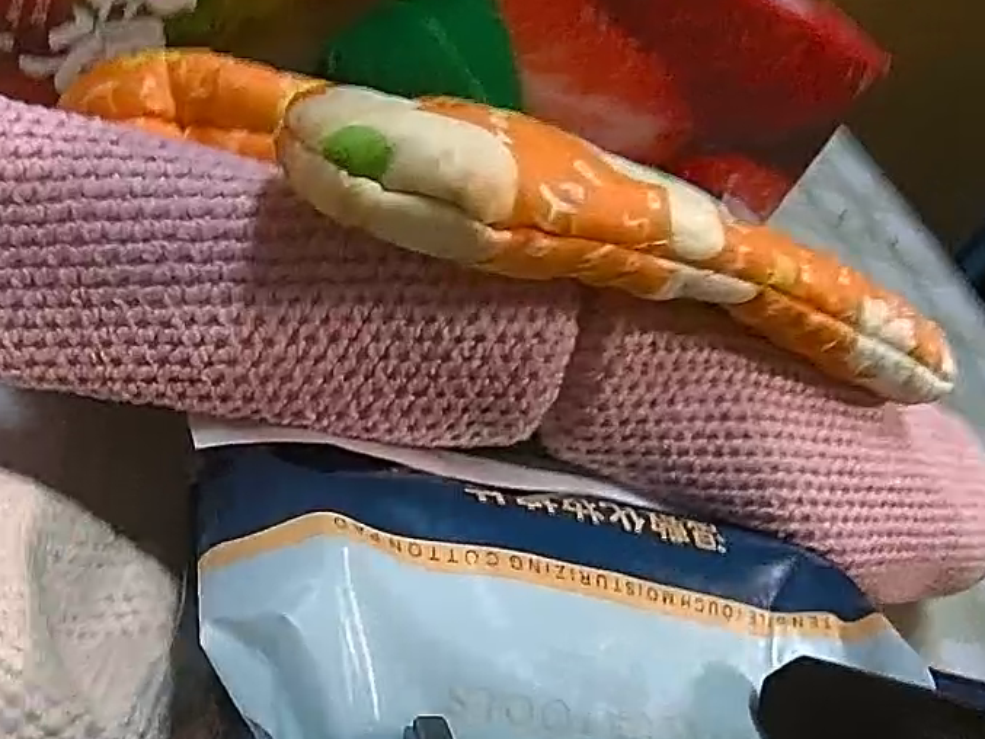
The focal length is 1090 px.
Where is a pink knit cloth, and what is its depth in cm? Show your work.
Position in the image: (45, 249)
Edge pixels: (185, 411), (233, 155)
Size in the image = √((233 − 185)² + (411 − 155)²) = 260 px
True size ≈ 4.5 cm
Distance = focal length × true size ÷ size in the image = 1090 × 4.5 ÷ 260 = 18.9 cm
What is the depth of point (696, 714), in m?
0.181
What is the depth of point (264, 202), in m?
0.181
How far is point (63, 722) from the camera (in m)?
0.169
